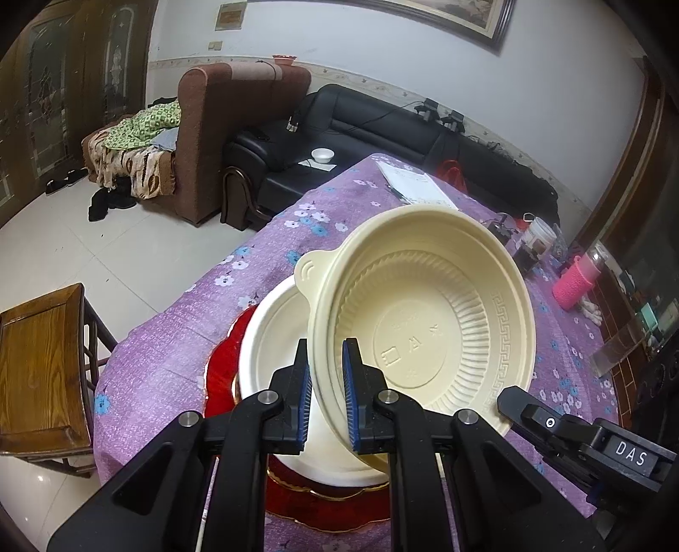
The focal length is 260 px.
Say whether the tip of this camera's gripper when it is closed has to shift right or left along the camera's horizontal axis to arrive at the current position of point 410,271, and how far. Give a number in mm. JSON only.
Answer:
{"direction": "right", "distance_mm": 55}

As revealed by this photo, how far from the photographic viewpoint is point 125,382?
0.532 feet

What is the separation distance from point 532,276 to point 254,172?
1.238 meters

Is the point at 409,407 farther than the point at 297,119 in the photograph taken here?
No

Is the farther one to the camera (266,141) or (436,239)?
(266,141)

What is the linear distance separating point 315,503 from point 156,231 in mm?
1604

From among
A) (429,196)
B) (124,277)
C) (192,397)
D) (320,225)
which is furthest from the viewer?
(124,277)

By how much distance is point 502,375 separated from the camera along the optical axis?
0.433ft

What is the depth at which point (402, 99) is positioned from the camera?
139.0cm

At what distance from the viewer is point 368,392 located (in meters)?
0.081

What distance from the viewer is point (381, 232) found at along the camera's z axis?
134 millimetres

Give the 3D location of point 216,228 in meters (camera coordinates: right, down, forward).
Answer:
(-0.652, -0.299, 1.440)

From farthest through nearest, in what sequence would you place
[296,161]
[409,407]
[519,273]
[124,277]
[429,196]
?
1. [296,161]
2. [124,277]
3. [429,196]
4. [519,273]
5. [409,407]

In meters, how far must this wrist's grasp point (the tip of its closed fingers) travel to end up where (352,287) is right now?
0.036

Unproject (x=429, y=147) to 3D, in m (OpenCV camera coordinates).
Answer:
(0.599, -0.767, 1.308)

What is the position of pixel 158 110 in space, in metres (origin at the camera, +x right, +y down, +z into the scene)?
(-1.129, -1.134, 1.218)

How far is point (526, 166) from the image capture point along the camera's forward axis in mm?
1276

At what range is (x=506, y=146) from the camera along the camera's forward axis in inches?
50.10

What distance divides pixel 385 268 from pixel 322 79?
76.19 inches

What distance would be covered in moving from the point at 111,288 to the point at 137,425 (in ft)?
4.103

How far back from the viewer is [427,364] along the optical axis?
0.154 metres

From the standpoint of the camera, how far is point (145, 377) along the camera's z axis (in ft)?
0.564

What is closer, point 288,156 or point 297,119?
point 288,156

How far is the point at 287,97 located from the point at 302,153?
17.40 inches

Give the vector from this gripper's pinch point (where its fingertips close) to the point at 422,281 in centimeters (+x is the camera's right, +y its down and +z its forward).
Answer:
(6.4, -3.3, 3.6)

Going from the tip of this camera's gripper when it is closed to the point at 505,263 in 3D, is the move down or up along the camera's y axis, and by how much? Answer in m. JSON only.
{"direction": "up", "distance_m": 0.045}

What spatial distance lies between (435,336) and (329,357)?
94mm
